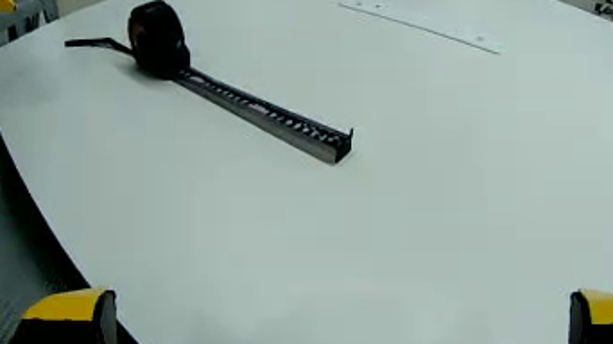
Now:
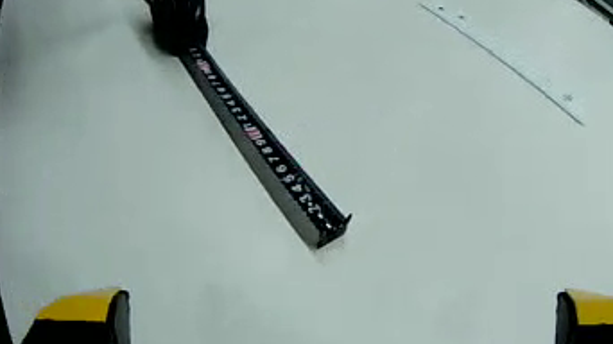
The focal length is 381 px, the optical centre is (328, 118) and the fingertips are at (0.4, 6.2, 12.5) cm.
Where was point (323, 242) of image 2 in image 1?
[339, 156]
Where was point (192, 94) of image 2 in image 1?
[195, 101]
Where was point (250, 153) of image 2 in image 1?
[260, 121]
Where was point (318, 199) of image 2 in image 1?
[324, 131]
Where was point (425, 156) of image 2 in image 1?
[387, 96]
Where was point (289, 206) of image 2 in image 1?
[304, 143]
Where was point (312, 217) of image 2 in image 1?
[326, 142]
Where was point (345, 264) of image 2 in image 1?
[358, 167]
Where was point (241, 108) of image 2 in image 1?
[240, 96]
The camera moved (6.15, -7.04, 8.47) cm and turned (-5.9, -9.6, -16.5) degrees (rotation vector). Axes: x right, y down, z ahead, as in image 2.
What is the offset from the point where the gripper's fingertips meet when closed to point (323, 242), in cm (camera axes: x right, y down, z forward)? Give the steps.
In image 1: (339, 156)
Lens distortion: small
Without the rotation = (339, 156) rotated by (5.9, 9.6, 16.5) degrees = (397, 128)
Parallax in y = 128 - 242 = -114 px
Pixels from centre = 128 - 118 = 10 px
Depth = (focal length * move down - pixels from centre * move ahead) / parallax = (381 * (-7.04) - 10 * 8.47) / (-114) = (-2682.24 - 84.7) / (-114) = -2766.94 / (-114) = 24.3 cm
Right of the camera ≈ -0.4 cm
Down from the camera ≈ 8.1 cm
From the fingertips = (right, down, depth) - fingertips = (-0.4, 8.1, 24.3) - (0.4, 6.2, 12.5) = (-0.8, 1.9, 11.8) cm
Is that point where the fingertips would close? no
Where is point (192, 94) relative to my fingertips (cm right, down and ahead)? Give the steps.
In image 1: (195, 101)
Lens distortion: small
Without the rotation = (195, 101) rotated by (5.9, 9.6, 16.5) degrees = (277, 36)
Parallax in x = 277 - 192 = 85 px
Pixels from centre = 277 - 328 = -51 px
Depth = (focal length * move right - pixels from centre * move ahead) / parallax = (381 * 6.15 - (-51) * 8.47) / 85 = (2343.15 - (-431.97)) / 85 = 2775.12 / 85 = 32.6 cm
Right of the camera ≈ -12.2 cm
Down from the camera ≈ -2.2 cm
From the fingertips = (right, down, depth) - fingertips = (-12.2, -2.2, 32.6) - (0.4, 6.2, 12.5) = (-12.6, -8.4, 20.1) cm
Is that point where the fingertips would close? no
